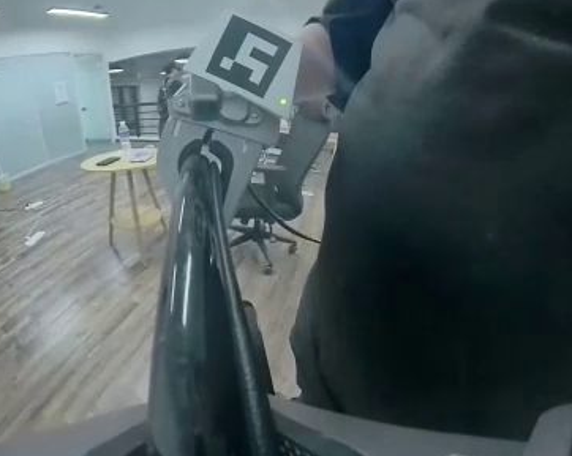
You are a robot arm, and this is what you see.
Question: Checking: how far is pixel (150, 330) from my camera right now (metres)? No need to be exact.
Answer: I'd say 1.00 m.

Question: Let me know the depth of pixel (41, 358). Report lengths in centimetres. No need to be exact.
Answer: The depth is 64 cm.

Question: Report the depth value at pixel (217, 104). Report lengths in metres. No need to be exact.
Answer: The depth is 0.20 m.

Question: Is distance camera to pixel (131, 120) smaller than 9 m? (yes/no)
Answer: Yes.

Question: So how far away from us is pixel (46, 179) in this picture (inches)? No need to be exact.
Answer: Its depth is about 106 in.

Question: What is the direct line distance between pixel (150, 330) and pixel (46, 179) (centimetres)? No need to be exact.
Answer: approx 381 cm

